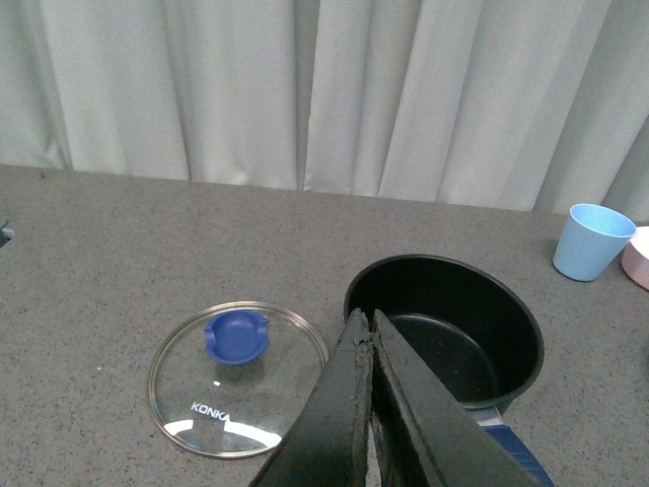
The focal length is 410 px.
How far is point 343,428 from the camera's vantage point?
2.49 inches

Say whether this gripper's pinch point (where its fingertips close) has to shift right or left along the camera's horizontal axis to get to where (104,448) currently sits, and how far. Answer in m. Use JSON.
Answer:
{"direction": "left", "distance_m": 0.185}

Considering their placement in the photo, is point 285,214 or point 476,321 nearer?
point 476,321

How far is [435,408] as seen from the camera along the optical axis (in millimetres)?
68

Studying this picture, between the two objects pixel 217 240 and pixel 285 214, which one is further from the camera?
pixel 285 214

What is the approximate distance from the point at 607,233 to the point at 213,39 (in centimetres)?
59.5

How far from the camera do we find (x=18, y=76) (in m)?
0.601

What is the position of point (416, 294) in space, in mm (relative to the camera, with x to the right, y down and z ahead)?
(99, 48, 435)

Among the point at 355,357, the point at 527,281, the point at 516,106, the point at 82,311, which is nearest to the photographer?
the point at 355,357

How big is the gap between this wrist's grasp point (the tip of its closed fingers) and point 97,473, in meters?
0.311

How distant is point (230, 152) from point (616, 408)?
1.961 ft

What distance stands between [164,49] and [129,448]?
1.675ft

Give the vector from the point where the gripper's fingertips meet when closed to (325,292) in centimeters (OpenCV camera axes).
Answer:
(-0.9, 3.2, 38.2)

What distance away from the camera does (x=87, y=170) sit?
686 millimetres

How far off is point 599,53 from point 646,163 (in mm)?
203

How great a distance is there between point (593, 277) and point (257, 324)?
0.452 metres

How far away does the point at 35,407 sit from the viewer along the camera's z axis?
0.343 m

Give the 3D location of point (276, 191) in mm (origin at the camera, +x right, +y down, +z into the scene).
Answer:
(-80, -99, 677)

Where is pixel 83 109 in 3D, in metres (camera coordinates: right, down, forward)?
(-0.372, -0.219, 0.621)

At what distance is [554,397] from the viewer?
1.277 feet

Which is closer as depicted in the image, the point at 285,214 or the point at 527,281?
the point at 527,281

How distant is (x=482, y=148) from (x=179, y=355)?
517 mm

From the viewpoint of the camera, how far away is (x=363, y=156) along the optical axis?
25.53 inches

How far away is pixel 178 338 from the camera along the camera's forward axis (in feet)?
1.349

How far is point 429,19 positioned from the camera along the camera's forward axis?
503 mm

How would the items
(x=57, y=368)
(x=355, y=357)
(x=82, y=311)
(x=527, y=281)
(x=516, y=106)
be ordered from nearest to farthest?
1. (x=355, y=357)
2. (x=57, y=368)
3. (x=82, y=311)
4. (x=527, y=281)
5. (x=516, y=106)

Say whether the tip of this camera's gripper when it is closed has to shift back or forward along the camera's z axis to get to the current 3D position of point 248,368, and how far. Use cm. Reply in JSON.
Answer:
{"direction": "forward", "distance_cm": 28.5}
